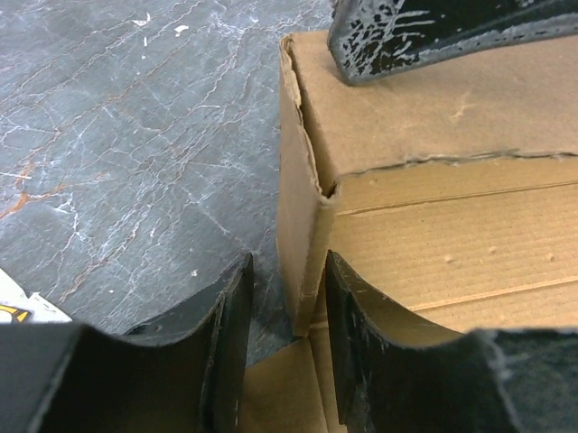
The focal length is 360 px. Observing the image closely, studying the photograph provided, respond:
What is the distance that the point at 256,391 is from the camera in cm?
13.2

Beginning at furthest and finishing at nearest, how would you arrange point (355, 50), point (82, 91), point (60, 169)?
point (82, 91)
point (60, 169)
point (355, 50)

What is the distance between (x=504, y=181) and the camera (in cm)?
17.4

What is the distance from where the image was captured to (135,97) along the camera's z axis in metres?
0.189

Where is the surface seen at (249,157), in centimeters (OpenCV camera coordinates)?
(-2.3, -3.0, 17.8)

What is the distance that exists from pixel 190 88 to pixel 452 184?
0.146 m

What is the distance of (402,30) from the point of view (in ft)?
0.217

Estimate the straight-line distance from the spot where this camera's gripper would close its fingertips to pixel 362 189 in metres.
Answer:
0.050

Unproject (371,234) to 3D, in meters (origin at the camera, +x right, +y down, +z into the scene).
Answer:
(0.035, 0.008, 0.162)

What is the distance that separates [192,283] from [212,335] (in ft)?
0.245

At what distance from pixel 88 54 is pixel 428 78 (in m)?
0.200

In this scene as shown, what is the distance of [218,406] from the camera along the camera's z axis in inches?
3.26

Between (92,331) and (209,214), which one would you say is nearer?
(92,331)

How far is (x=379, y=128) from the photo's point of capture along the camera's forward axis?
0.073m

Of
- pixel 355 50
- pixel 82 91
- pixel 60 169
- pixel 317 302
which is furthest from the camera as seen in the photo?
pixel 82 91

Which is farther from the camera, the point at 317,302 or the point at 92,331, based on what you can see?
the point at 317,302

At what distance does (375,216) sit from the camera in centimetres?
16.6

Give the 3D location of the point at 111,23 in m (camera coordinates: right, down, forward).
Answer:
(-0.111, -0.117, 0.212)

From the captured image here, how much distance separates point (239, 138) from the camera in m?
0.183

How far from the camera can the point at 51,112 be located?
0.594ft

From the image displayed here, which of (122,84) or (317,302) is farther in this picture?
(122,84)

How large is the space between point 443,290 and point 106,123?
0.182 m

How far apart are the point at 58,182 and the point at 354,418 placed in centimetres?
16.2

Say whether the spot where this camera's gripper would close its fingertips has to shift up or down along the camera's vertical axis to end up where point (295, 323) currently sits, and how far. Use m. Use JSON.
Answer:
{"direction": "down", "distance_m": 0.020}

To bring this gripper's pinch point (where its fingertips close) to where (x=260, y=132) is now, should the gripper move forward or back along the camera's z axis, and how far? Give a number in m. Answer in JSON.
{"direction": "forward", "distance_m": 0.036}

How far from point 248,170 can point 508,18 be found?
0.425 ft

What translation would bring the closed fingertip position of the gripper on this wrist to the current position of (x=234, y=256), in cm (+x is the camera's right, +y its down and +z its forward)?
(-2.4, -0.2, 0.6)
